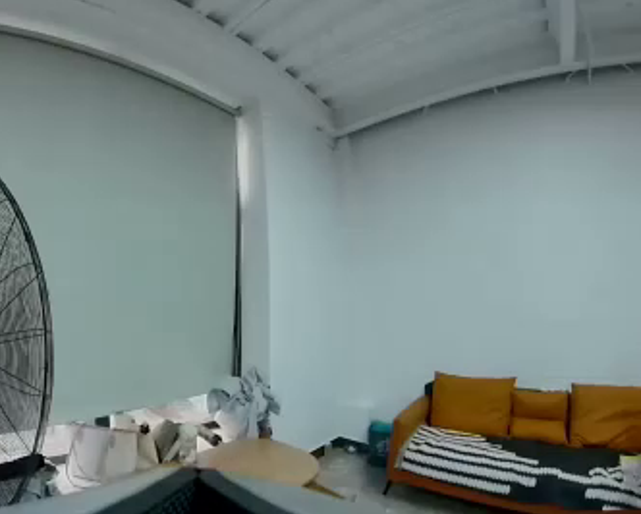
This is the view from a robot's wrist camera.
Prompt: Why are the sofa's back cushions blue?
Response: They aren't blue; they're orange-brown.

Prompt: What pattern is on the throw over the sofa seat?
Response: Black and white stripes

Prompt: Tell me how far into the scene the point at <76, 126> sits, measured from the camera. A rough figure will do. Write numbers in words.
Response: One hundred one centimetres.

Prompt: The point at <261, 462> is how far from the camera? A rough figure will do. Write numbers in words.
Response: One hundred five centimetres.

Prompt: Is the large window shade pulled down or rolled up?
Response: The shade is pulled most of the way down.

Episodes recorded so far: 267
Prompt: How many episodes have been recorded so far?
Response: So far, 267 episodes have been recorded.

